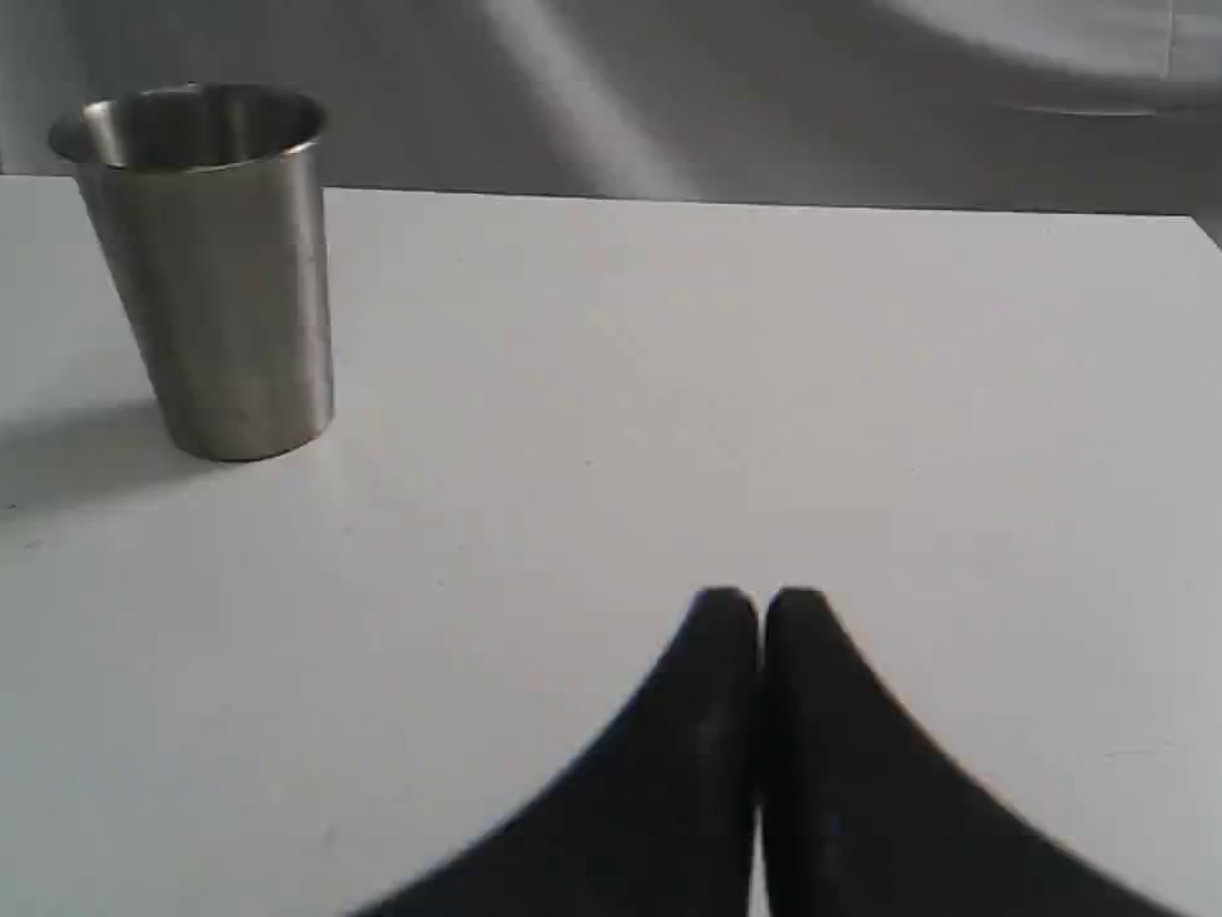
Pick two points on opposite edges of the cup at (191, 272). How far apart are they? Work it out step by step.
True size ~ 13.9 cm
Edges: (185, 86), (197, 456)
Size in the image = sqrt((197 - 185)**2 + (456 - 86)**2) = 370 px
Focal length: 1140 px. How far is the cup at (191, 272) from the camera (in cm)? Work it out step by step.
Depth = focal length * true size / size in the image = 1140 * 13.9 / 370 = 42.8 cm
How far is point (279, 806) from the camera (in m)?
0.306
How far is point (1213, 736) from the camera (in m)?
0.366
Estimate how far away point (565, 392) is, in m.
0.497
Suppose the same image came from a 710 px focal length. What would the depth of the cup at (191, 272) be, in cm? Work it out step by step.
Depth = focal length * true size / size in the image = 710 * 13.9 / 370 = 26.7 cm
